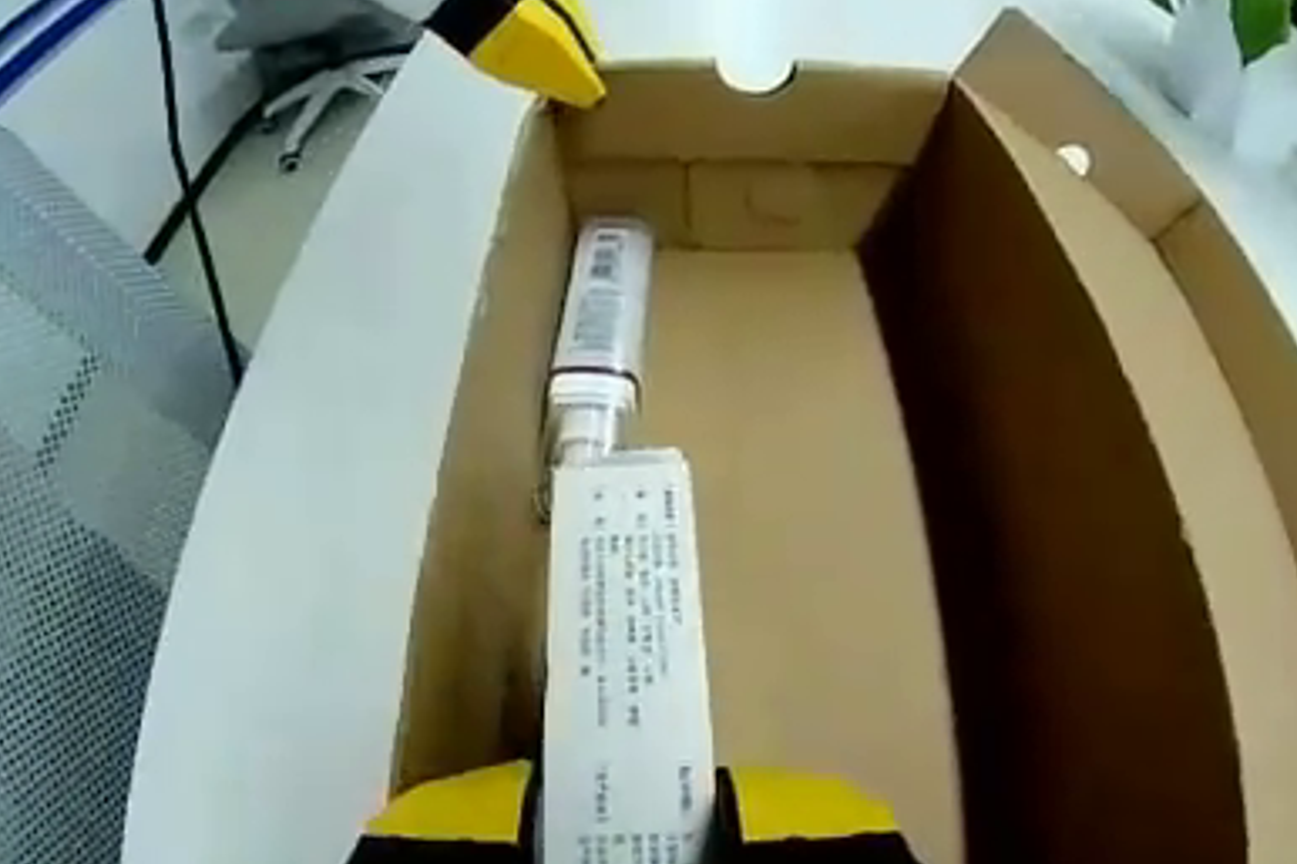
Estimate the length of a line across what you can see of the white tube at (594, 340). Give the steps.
True span: about 2.7 cm
Edges: (559, 337), (643, 346)
Span in pixels = sqrt((643 - 559)^2 + (346 - 337)^2) = 84 px
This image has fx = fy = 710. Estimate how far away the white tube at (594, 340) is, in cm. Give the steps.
Distance = focal length * true span / span in pixels = 710 * 2.7 / 84 = 22.8 cm
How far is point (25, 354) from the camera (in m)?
0.19
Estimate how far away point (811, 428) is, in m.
0.24
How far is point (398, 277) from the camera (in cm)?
30.0
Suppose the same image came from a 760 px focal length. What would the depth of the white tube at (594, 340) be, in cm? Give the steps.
Distance = focal length * true span / span in pixels = 760 * 2.7 / 84 = 24.4 cm
